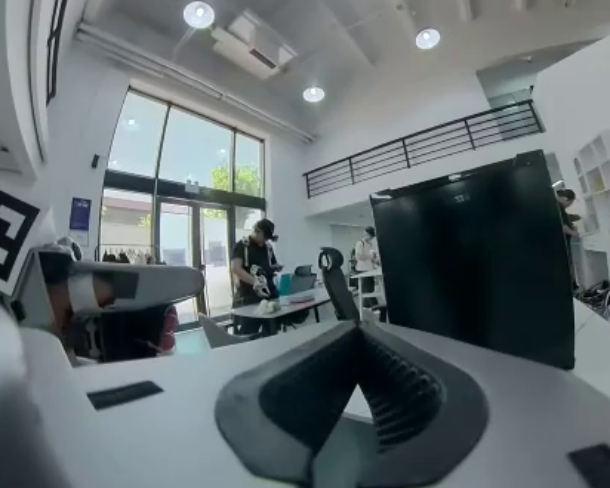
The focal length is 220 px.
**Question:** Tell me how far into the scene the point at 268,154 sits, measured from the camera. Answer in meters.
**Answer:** 5.677 m

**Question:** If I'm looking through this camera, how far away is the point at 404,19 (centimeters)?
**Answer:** 308.0 cm

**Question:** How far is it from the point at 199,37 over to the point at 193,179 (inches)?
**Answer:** 118.7 in

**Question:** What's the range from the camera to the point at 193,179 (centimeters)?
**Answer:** 447.7 cm

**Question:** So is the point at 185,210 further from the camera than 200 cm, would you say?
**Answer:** yep

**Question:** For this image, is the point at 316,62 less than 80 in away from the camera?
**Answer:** nope

